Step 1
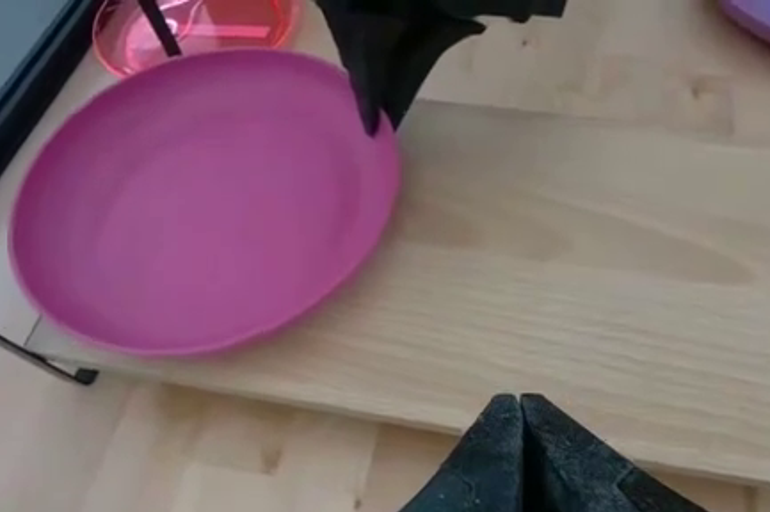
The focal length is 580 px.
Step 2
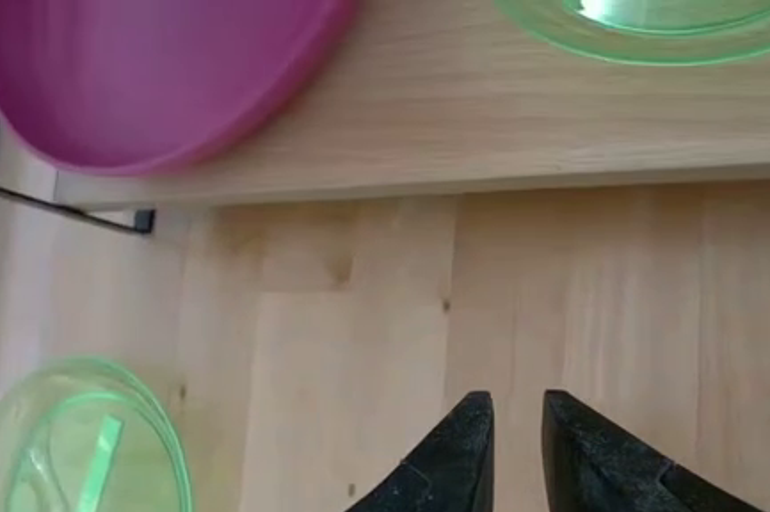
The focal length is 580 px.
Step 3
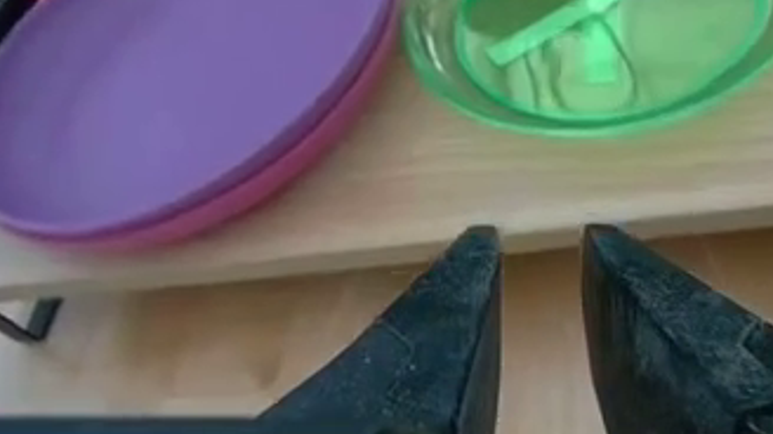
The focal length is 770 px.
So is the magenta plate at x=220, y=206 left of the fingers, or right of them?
left
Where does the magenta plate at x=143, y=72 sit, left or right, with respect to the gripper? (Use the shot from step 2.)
left
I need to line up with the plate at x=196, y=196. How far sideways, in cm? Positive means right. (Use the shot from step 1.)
-15.5
